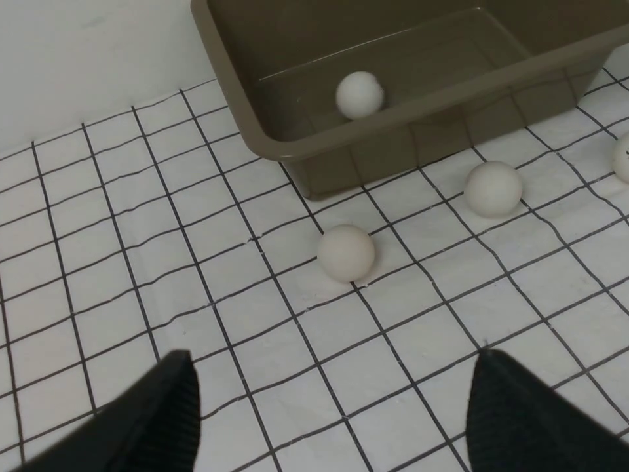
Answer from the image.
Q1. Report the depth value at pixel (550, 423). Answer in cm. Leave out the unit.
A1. 8.6

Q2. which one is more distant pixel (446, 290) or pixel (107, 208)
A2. pixel (107, 208)

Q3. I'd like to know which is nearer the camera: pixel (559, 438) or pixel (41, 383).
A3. pixel (559, 438)

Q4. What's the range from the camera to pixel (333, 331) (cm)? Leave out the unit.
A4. 39.9

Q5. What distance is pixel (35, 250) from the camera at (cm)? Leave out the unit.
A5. 47.6

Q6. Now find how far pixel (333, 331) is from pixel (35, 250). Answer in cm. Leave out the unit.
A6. 25.3

